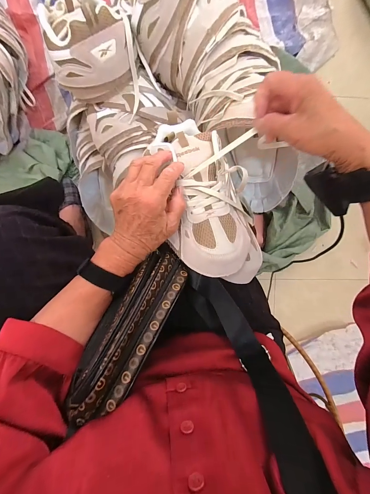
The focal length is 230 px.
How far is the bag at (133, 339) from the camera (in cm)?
27.2
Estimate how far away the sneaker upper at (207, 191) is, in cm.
33.4
